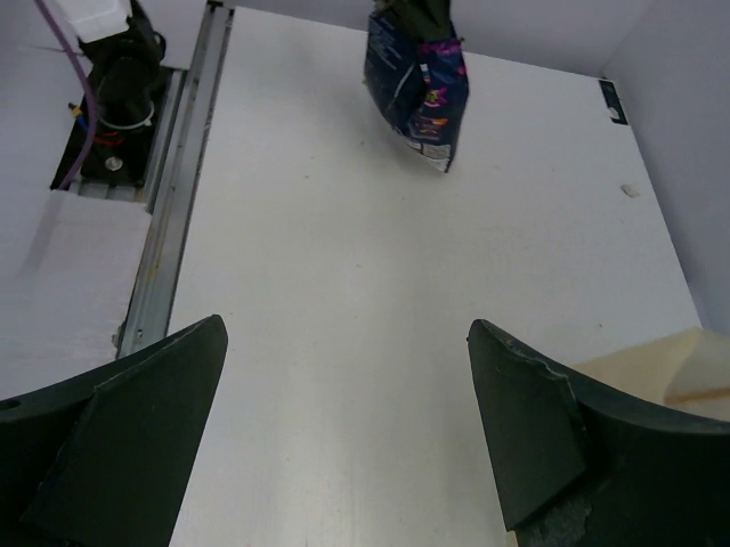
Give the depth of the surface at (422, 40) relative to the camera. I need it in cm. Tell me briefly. Seen from the camera, the surface at (422, 40) lies at a depth of 46.4 centimeters.
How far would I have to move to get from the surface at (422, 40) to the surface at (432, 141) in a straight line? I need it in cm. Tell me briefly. The 3D distance between the surface at (422, 40) and the surface at (432, 141) comes to 12.1 centimeters.
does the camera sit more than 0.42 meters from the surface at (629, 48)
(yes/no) yes
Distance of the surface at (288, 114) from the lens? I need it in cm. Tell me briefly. The depth of the surface at (288, 114) is 63.7 centimeters.
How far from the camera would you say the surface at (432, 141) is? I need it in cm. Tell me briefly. Seen from the camera, the surface at (432, 141) lies at a depth of 55.2 centimeters.
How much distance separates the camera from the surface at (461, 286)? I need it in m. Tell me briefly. The surface at (461, 286) is at a depth of 0.568 meters.
